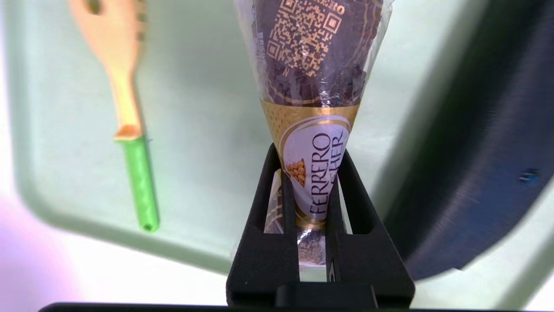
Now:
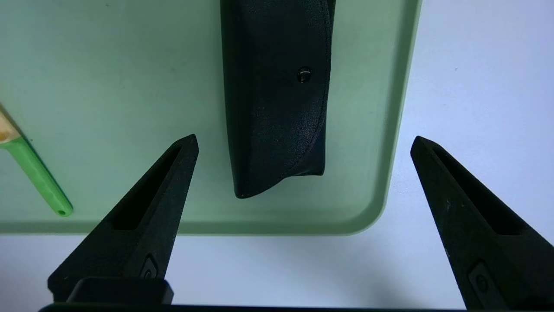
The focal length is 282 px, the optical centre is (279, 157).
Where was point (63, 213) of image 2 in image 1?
[149, 228]
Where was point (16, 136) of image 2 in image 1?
[140, 134]
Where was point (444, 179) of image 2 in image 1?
on the gripper
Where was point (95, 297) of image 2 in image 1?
on the gripper
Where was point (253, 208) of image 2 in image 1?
hidden
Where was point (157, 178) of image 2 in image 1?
on the gripper
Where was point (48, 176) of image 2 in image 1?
[151, 185]
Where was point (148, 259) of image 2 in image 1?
on the gripper
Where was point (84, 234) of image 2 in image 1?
[159, 256]
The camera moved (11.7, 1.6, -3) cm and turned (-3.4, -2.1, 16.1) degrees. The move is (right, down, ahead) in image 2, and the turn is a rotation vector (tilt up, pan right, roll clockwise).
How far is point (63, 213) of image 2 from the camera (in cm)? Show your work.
In image 1: (149, 228)
Lens distortion: small
Without the rotation = (149, 228) rotated by (3.4, 2.1, -16.1) degrees = (185, 240)
Disparity in x = 185 - 63 = 122 px
Pixels from centre = 185 - 279 = -94 px
Depth = (focal length * move right - pixels from centre * move ahead) / disparity = (282 * 11.7 - (-94) * (-3)) / 122 = (3299.4 - 282) / 122 = 3017.4 / 122 = 24.7 cm
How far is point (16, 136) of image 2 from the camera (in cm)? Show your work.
In image 1: (140, 134)
Lens distortion: small
Without the rotation = (140, 134) rotated by (3.4, 2.1, -16.1) degrees = (149, 155)
Disparity in x = 149 - 16 = 133 px
Pixels from centre = 149 - 279 = -130 px
Depth = (focal length * move right - pixels from centre * move ahead) / disparity = (282 * 11.7 - (-130) * (-3)) / 133 = (3299.4 - 390) / 133 = 2909.4 / 133 = 21.9 cm
